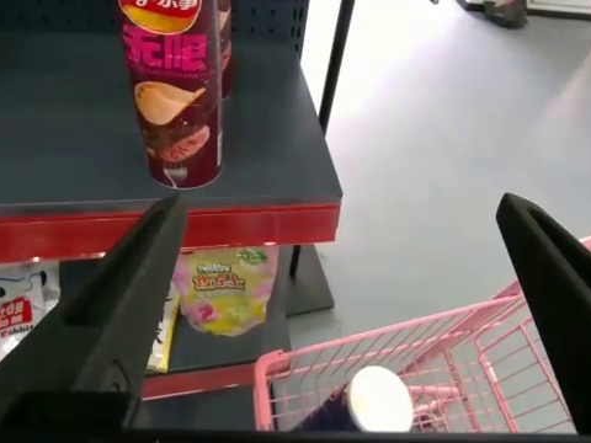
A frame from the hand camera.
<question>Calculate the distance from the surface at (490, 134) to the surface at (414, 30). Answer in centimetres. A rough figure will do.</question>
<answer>102 cm</answer>
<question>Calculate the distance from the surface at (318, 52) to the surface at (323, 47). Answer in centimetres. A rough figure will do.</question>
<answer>6 cm</answer>
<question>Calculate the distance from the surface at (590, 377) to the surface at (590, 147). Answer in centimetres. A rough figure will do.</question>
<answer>248 cm</answer>
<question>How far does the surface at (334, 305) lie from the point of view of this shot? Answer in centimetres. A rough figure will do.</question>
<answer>131 cm</answer>
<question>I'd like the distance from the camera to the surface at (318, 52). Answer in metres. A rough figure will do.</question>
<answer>2.23 m</answer>
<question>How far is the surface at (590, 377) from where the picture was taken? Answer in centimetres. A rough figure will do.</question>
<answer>8 cm</answer>
